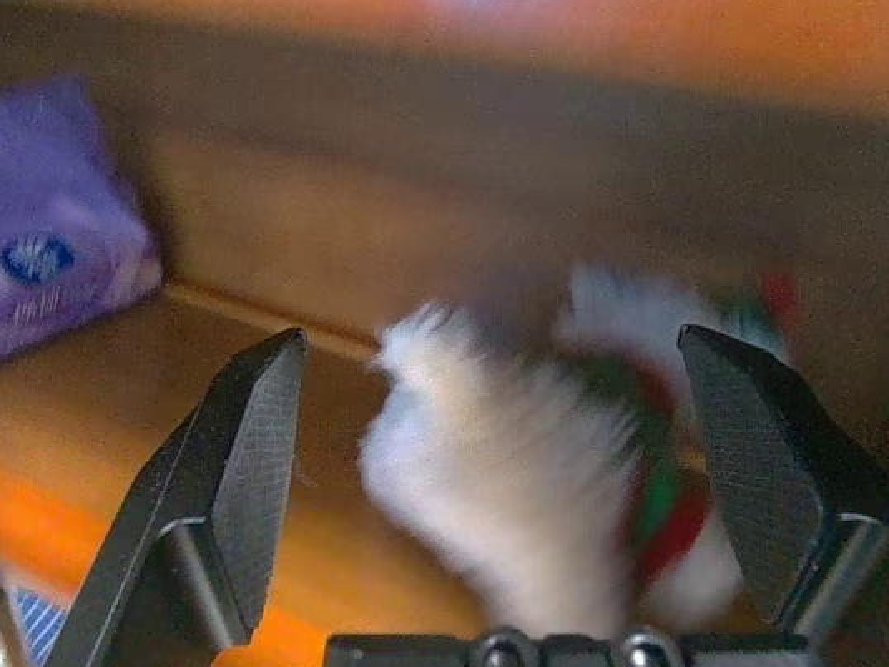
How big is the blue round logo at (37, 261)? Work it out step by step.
Real size ≈ 2.1 cm
Edges: (35, 236), (40, 284)
Size in the image = sqrt((40 - 35)^2 + (284 - 236)^2) = 48 px
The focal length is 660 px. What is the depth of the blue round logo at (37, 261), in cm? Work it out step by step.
Depth = focal length * real size / size in the image = 660 * 2.1 / 48 = 28.9 cm
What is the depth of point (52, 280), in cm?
28.9
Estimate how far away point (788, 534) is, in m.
0.076
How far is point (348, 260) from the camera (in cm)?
30.1
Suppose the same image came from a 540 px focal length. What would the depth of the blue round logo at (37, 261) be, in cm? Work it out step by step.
Depth = focal length * real size / size in the image = 540 * 2.1 / 48 = 23.6 cm
